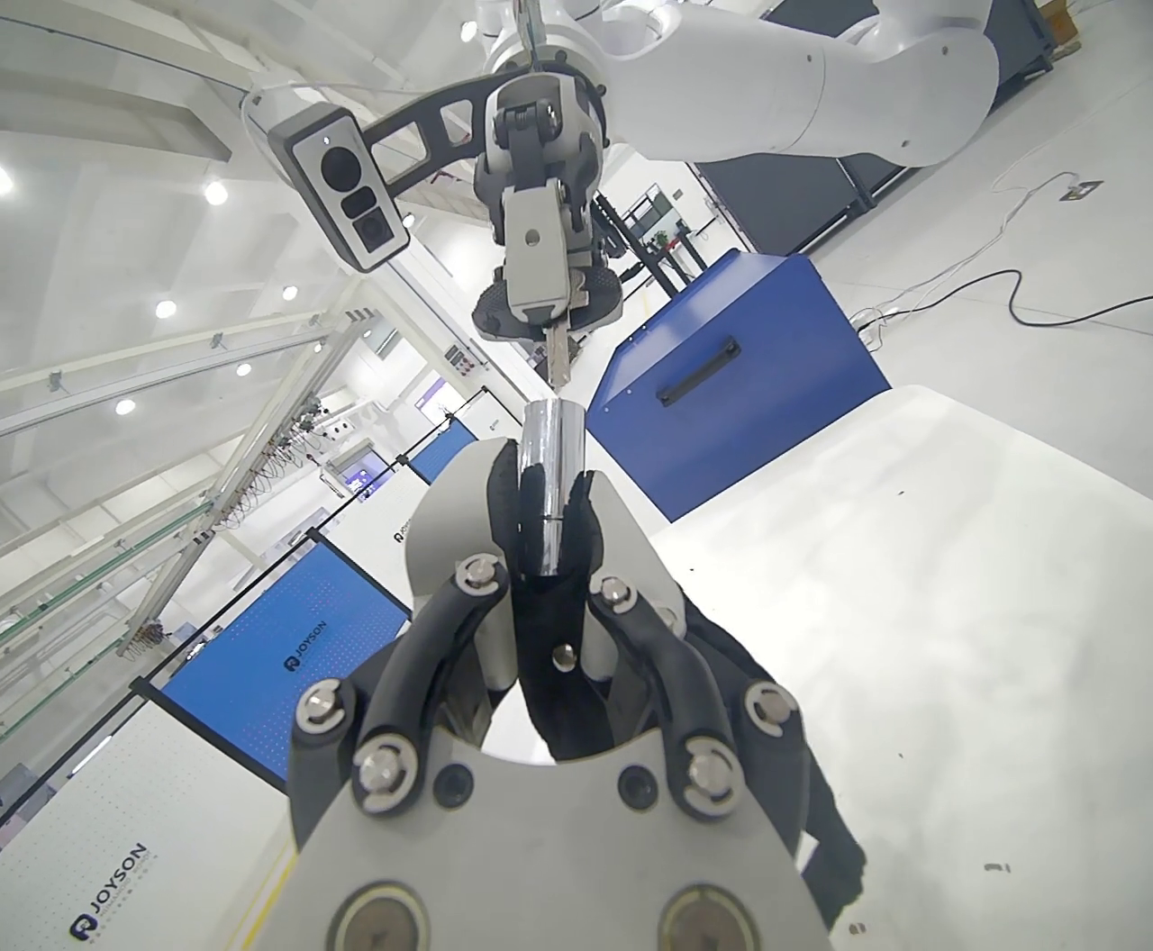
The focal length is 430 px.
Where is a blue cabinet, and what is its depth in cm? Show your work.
Position in the image: (738, 362)
Opposite edges: (610, 450), (836, 302)
Apparent size = sqrt((836 - 610)^2 + (450 - 302)^2) = 270 px
Actual size ≈ 39.7 cm
Depth = focal length * actual size / apparent size = 430 * 39.7 / 270 = 63.2 cm
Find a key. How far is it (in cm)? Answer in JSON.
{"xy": [557, 362], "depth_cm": 15.5}
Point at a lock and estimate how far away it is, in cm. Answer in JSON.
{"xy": [549, 470], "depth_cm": 12.3}
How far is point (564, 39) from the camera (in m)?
0.20
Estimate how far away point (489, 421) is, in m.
6.08
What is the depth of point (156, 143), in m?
2.77
